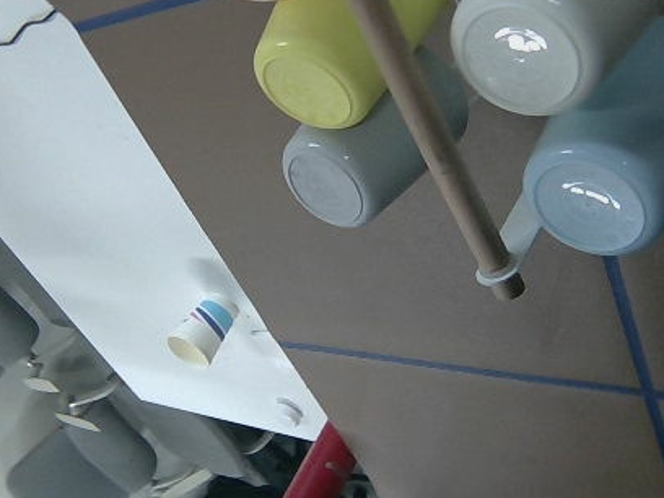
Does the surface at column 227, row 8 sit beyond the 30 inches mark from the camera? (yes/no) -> no
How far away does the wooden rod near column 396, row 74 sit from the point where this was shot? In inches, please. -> 11.1
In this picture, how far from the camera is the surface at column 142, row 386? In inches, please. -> 60.2
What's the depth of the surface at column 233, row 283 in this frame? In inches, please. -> 41.3
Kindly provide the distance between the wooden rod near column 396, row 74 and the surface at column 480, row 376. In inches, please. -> 19.3
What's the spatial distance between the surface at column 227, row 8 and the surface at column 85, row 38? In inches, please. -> 6.6
